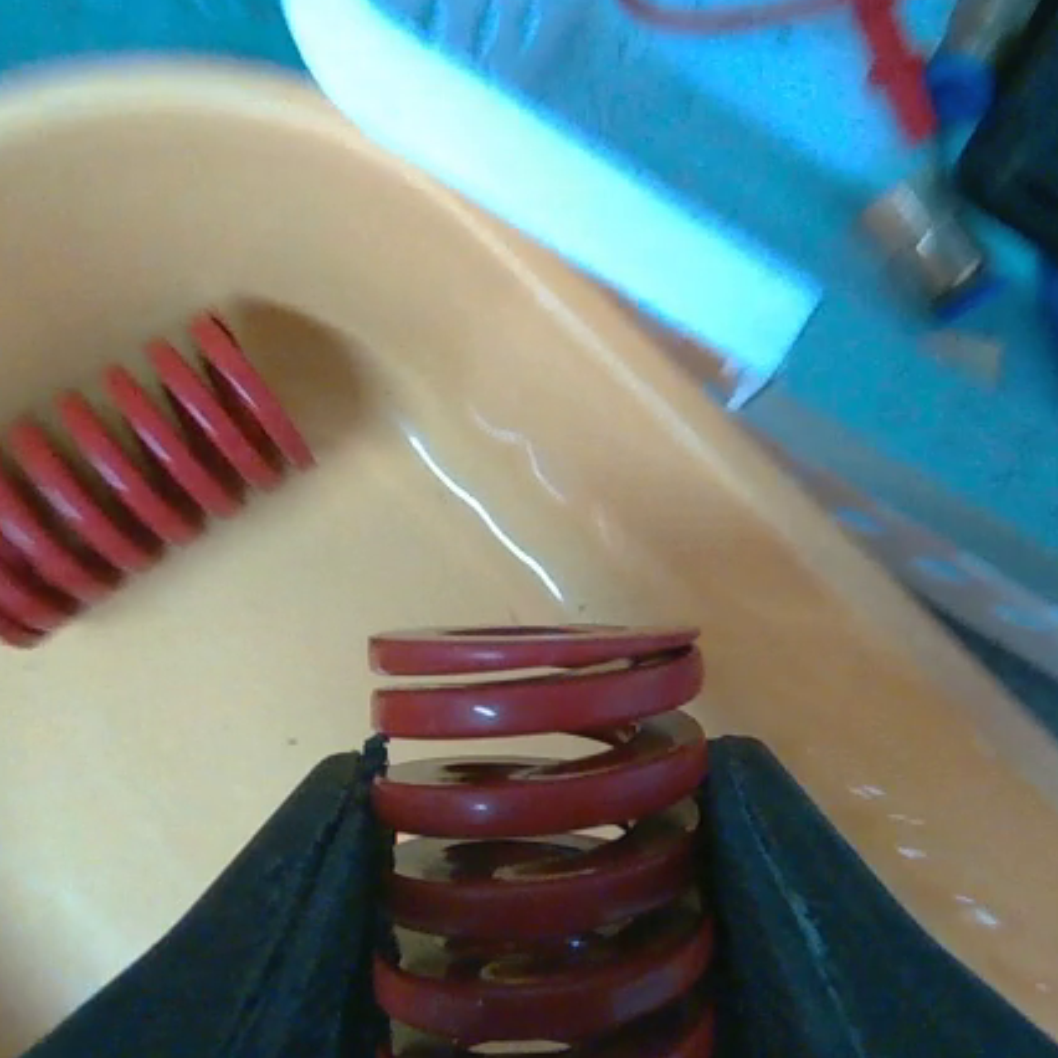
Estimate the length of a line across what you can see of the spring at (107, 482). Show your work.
True span ≈ 2.6 cm
Endpoints: (58, 406), (158, 561)
Span in the image = √((158 − 58)² + (561 − 406)²) = 184 px
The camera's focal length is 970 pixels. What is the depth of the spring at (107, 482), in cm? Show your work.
Depth = focal length × true span / span in the image = 970 × 2.6 / 184 = 13.7 cm
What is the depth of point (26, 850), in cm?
14.7
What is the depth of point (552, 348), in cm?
11.0
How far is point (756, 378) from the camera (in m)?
0.091
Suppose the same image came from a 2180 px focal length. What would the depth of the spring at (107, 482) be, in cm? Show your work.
Depth = focal length × true span / span in the image = 2180 × 2.6 / 184 = 30.8 cm
